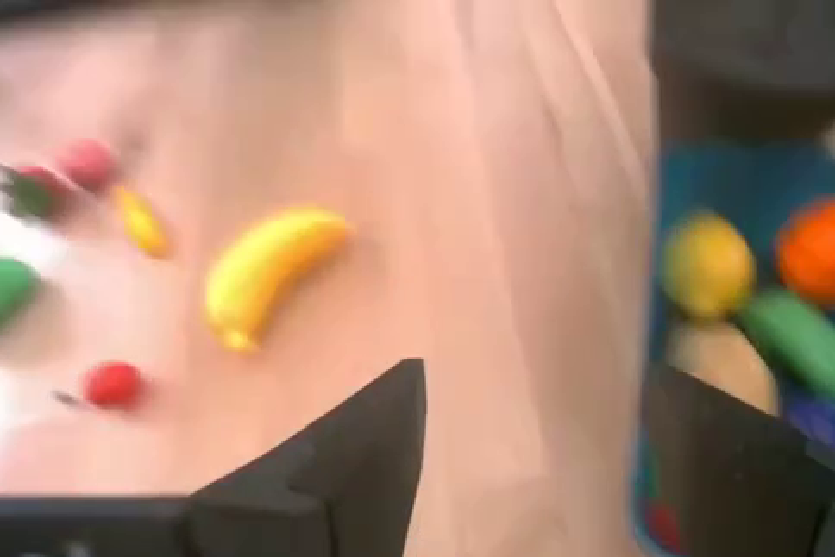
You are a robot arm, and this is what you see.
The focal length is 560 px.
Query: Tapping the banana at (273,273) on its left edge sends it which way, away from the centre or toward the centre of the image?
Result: toward the centre
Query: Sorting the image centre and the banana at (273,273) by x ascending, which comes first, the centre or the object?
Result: the object
